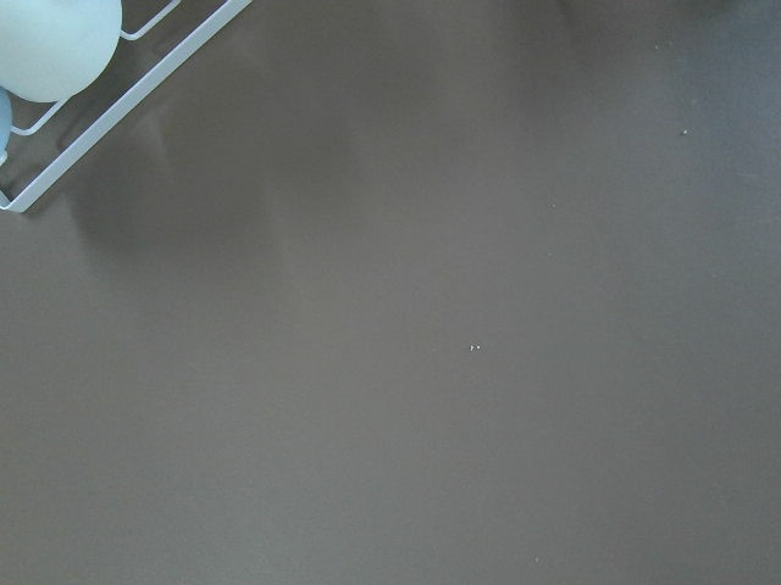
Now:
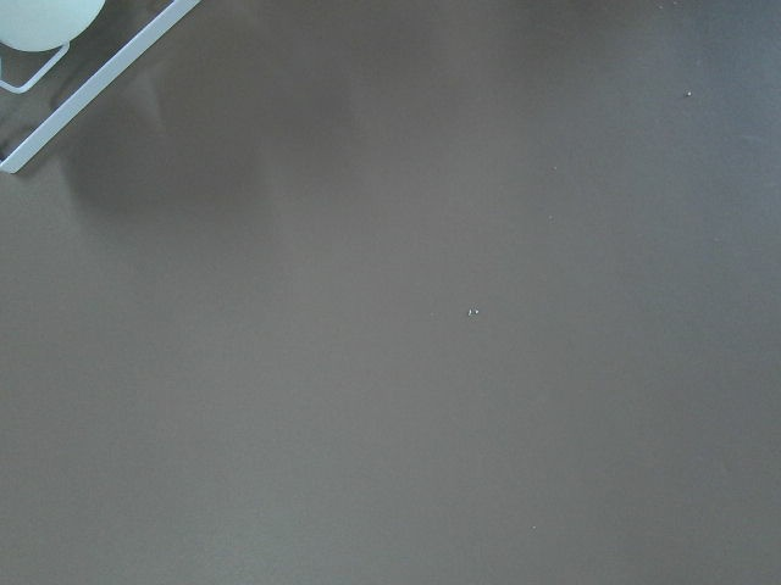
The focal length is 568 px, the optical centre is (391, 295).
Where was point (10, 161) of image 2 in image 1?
[19, 201]
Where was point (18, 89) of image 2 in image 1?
[27, 131]
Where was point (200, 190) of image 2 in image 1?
[205, 228]
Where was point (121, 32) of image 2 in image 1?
[127, 73]
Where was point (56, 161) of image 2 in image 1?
[64, 199]
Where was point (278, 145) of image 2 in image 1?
[282, 183]
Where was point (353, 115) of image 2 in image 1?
[355, 154]
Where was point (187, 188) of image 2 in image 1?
[192, 225]
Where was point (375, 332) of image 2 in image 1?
[378, 366]
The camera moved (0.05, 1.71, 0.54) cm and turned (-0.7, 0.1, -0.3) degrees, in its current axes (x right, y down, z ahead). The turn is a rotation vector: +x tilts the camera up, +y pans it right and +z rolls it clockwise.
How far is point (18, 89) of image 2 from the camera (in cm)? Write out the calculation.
Match in image 1: (27, 131)
Lens distortion: small
With the camera's turn undone = (27, 131) rotated by (0.7, -0.1, 0.3) degrees = (25, 121)
Parallax in y = 121 − 89 = 32 px
Pixels from centre = 121 − 295 = -174 px
Depth = (focal length × move down − pixels from centre × move ahead) ÷ parallax = (568 × 1.71 − (-174) × 0.54) ÷ 32 = (971.28 − (-93.96)) ÷ 32 = 1065.24 ÷ 32 = 33.3 cm
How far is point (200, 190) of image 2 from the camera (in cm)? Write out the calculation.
Match in image 1: (205, 228)
Lens distortion: small
With the camera's turn undone = (205, 228) rotated by (0.7, -0.1, 0.3) degrees = (204, 220)
Parallax in y = 220 − 190 = 30 px
Pixels from centre = 220 − 295 = -75 px
Depth = (focal length × move down − pixels from centre × move ahead) ÷ parallax = (568 × 1.71 − (-75) × 0.54) ÷ 30 = (971.28 − (-40.5)) ÷ 30 = 1011.78 ÷ 30 = 33.7 cm
